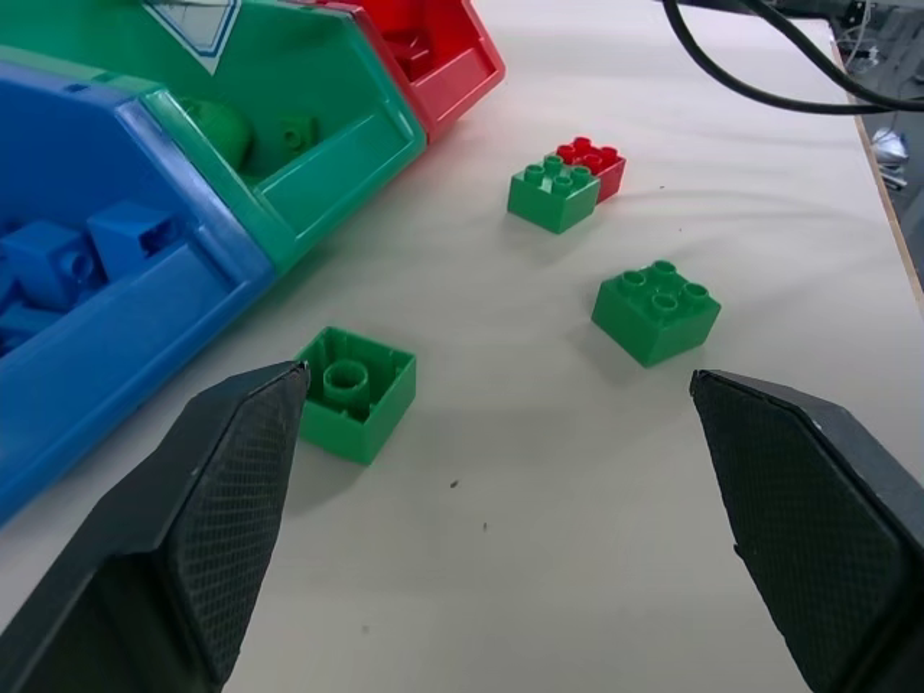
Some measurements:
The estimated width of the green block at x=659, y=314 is 4.0 cm.
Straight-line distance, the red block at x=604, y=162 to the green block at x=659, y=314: 12.5 cm.
